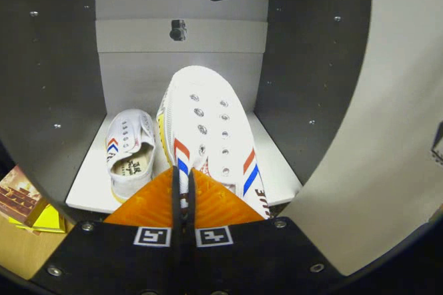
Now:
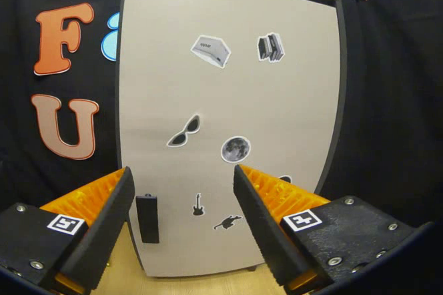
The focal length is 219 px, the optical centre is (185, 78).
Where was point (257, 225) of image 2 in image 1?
on the gripper
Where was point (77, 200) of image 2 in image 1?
moved
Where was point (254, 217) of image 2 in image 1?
on the gripper
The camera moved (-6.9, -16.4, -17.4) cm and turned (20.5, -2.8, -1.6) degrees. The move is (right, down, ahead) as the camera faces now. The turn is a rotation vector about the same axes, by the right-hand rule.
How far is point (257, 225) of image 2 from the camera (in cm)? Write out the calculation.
In image 1: it moves with the camera, so can't triangulate
Estimated depth ≈ 8.3 cm
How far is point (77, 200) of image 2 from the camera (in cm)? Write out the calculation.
In image 1: it moved, so can't triangulate
Estimated depth ≈ 8.9 cm
